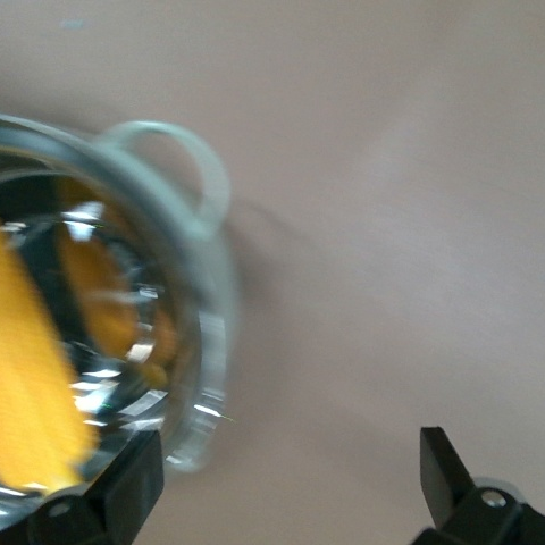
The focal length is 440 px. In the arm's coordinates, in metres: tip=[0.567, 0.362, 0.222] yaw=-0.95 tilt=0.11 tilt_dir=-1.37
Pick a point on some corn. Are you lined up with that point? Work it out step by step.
Corn: pixel (22, 420)
Going straight down, the gripper lands at: (280, 302)
Offset right in the image ≈ -0.136 m
Offset up in the image ≈ -0.024 m
Image right, in the arm's axes = (cos(yaw), sin(yaw)) = (cos(-0.95), sin(-0.95)) = (0.582, -0.813)
Image up, in the arm's axes = (-sin(yaw), cos(yaw)) = (0.813, 0.582)
Move = offset right · image right + offset up · image up = -0.136 · (0.582, -0.813) + (-0.024) · (0.813, 0.582) = (-0.099, 0.097) m
Goal = tip + move = (0.567, 0.362) + (-0.099, 0.097) = (0.468, 0.459) m
Length of the move = √((-0.099)² + 0.097²) = 0.139 m
Lined up (within 0.02 m)? 0.139 ≥ 0.02, so no
